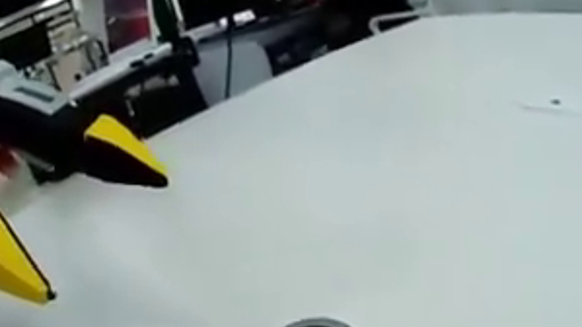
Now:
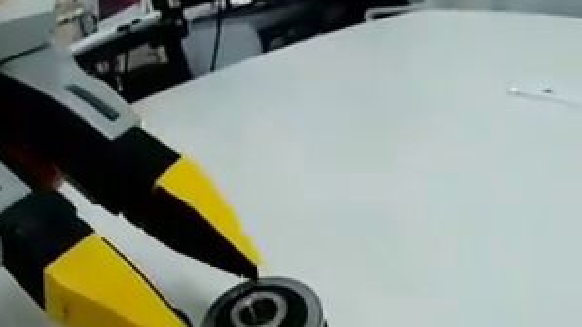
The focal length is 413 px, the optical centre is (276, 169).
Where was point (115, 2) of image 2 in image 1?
[125, 32]
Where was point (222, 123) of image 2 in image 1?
[241, 157]
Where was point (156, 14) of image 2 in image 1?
[167, 46]
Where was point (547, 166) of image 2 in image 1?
[557, 183]
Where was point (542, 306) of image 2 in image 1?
[554, 326]
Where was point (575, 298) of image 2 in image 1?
out of view
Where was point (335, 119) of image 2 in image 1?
[351, 147]
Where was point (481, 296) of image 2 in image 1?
[499, 321]
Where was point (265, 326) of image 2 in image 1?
out of view
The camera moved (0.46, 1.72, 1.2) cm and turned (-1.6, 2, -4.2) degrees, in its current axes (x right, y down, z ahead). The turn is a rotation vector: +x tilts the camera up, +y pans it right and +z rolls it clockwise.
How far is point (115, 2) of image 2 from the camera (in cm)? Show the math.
Match in image 1: (125, 32)
Lens distortion: too large to triangulate
Depth by eye ~ 67.4 cm
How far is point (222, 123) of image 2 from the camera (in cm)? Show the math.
Match in image 1: (241, 157)
Lens distortion: small
Without the rotation = (241, 157) rotated by (1.6, -2, 4.2) degrees = (228, 142)
Disparity in y = 142 - 123 = 19 px
Pixels from centre = 142 - 169 = -27 px
Depth = (focal length * move down - pixels from centre * move ahead) / disparity = (413 * 1.72 - (-27) * 1.2) / 19 = (710.36 - (-32.4)) / 19 = 742.76 / 19 = 39.1 cm
